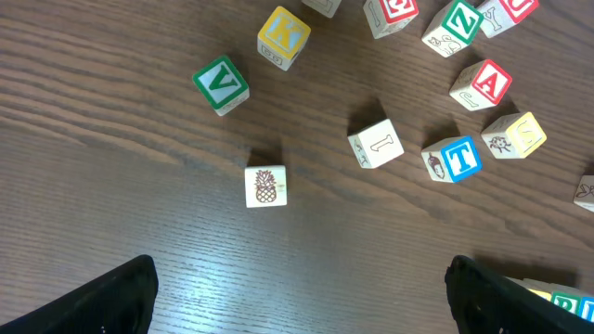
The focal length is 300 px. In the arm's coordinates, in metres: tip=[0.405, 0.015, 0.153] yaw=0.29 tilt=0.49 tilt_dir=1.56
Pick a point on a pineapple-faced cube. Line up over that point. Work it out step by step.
Pineapple-faced cube: at (266, 186)
Spot straight below the gripper: (266, 209)
Offset right in the picture ≈ -0.002 m
Offset up in the picture ≈ 0.021 m
Picture right, in the arm's axes = (cos(yaw), sin(yaw)) = (cos(0.29), sin(0.29)) = (0.958, 0.286)
Picture up, in the arm's axes = (-sin(yaw), cos(yaw)) = (-0.286, 0.958)
Move = offset right · picture right + offset up · picture up = -0.002 · (0.958, 0.286) + 0.021 · (-0.286, 0.958) = (-0.008, 0.020) m
Goal = tip + move = (0.405, 0.015) + (-0.008, 0.020) = (0.397, 0.035) m
Length of the move = √((-0.008)² + 0.020²) = 0.022 m
Lined up before moving (within 0.02 m)? 0.022 ≥ 0.02, so no
